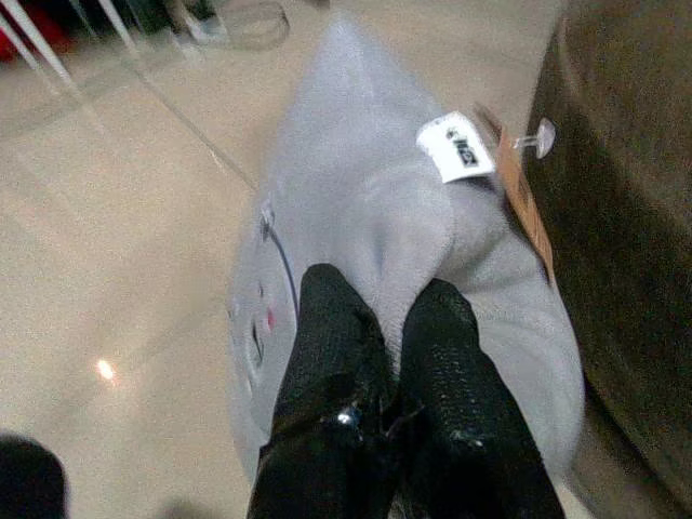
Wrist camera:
Checking: how far is the spot at pixel x=127, y=343 from my camera right now? Measure in mm. Just the number.
Answer: 633
How far does the camera sit from the spot at pixel x=354, y=336? Measure in mm. Just the number.
Answer: 65
Could you check which is nearer to the camera, the white tag @ x=456, y=146 or the spot at pixel x=612, y=45?
Answer: white tag @ x=456, y=146
Quick one: the spot at pixel x=553, y=338 or the spot at pixel x=350, y=316, which is farther out from the camera?
Answer: spot at pixel x=553, y=338
Range to the spot at pixel x=533, y=340? Measure in mm. Just the number.
Answer: 117
